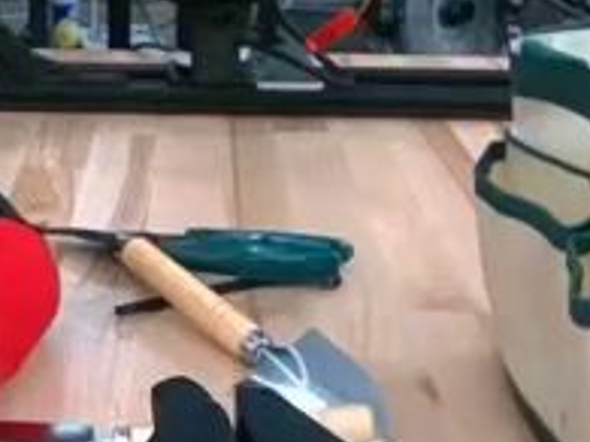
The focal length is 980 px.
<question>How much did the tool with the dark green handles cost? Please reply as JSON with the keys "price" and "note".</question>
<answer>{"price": null, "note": "The photo doesn't show what the tool cost, so I can't tell."}</answer>
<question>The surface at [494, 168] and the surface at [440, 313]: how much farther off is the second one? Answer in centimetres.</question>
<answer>approximately 8.7 centimetres</answer>
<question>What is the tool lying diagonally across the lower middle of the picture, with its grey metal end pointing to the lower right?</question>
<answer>It is a hand trowel with a wooden handle.</answer>
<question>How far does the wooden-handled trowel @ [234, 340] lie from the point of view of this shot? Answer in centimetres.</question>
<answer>approximately 43.7 centimetres</answer>
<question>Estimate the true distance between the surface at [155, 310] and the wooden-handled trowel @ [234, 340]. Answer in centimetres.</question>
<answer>approximately 5.5 centimetres</answer>
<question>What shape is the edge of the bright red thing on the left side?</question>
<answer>The part of it in view has a rounded, curving edge.</answer>
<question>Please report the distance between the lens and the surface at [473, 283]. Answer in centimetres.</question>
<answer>approximately 52.8 centimetres</answer>
